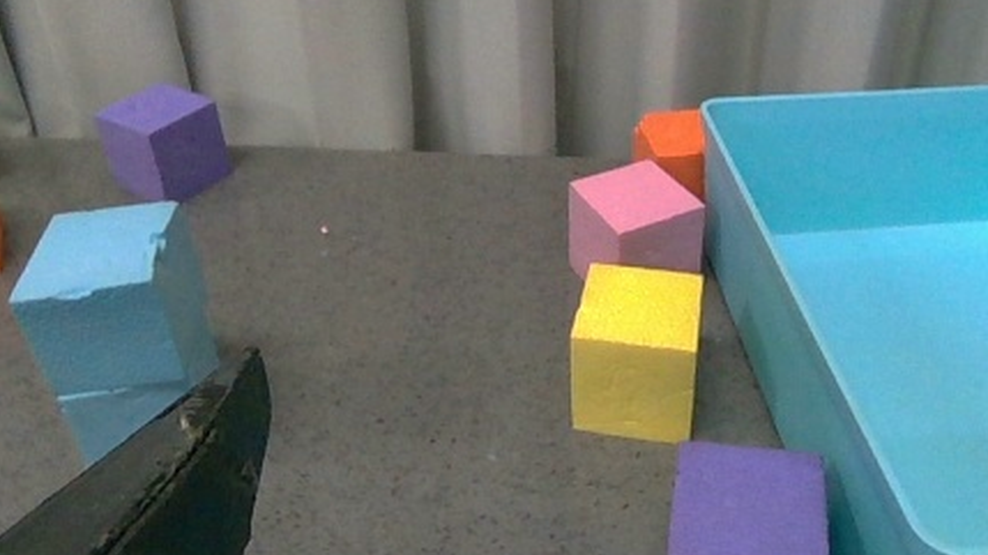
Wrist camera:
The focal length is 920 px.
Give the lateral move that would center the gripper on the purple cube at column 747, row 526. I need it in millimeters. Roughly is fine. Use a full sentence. I need to move sideways to line up with the purple cube at column 747, row 526, and the move is 64 millimeters to the right.
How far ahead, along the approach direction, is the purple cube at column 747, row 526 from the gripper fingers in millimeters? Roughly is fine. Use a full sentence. Along where the gripper points, the separation between its tips and the purple cube at column 747, row 526 is 151 millimeters.
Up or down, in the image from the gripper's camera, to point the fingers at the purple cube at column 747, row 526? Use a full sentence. Per the wrist feed, pointing the jaws at the purple cube at column 747, row 526 needs a move down.
